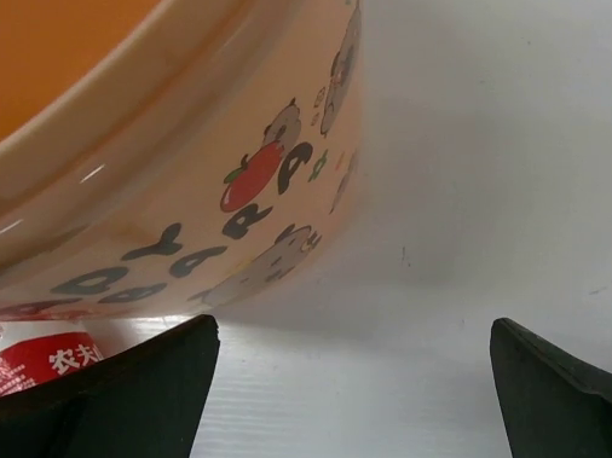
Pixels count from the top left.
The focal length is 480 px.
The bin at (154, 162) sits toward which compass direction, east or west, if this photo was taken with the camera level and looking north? west
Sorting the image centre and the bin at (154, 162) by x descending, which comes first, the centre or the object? the centre
